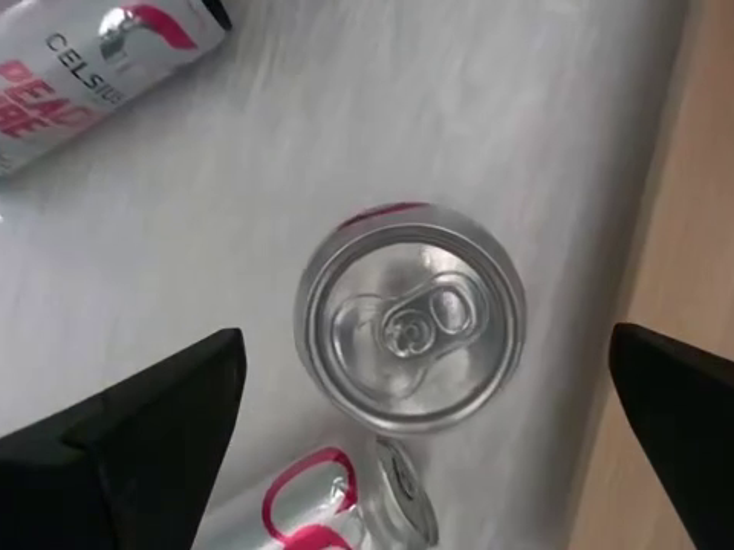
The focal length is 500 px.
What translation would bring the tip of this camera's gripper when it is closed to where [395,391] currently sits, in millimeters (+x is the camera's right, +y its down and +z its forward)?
(-5, 13, 22)

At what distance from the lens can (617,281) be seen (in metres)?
0.235

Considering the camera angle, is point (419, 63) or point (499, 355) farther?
point (419, 63)

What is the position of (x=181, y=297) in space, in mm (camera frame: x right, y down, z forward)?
(-94, 11, 251)

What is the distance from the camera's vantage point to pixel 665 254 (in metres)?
0.189

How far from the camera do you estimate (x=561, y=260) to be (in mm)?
236

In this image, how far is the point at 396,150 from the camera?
238 mm

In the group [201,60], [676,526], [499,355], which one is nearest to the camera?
[499,355]

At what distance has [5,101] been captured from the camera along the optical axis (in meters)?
0.194

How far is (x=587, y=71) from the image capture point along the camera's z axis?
0.228m

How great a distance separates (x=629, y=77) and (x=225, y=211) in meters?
0.203

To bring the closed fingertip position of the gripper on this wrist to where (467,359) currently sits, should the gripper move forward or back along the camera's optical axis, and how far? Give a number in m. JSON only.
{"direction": "forward", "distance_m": 0.020}

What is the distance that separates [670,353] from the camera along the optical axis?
0.091 metres

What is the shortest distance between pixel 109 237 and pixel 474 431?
0.209m

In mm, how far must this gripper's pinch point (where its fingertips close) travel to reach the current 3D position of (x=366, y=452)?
121

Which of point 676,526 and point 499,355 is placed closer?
point 499,355

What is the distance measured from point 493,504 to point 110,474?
0.760 ft

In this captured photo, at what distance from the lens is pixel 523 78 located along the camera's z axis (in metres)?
0.230

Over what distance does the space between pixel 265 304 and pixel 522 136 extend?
14.9 cm

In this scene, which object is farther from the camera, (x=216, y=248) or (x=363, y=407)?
(x=216, y=248)

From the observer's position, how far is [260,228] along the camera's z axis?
0.246 meters

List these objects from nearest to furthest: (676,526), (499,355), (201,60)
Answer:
(499,355) < (676,526) < (201,60)

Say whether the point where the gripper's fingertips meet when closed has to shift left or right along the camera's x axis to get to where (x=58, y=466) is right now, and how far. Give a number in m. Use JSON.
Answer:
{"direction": "left", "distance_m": 0.045}

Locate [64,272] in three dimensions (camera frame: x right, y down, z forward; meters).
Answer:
(-0.154, -0.001, 0.254)

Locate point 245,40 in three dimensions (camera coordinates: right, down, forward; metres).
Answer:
(-0.059, -0.113, 0.238)

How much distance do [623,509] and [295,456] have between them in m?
0.152
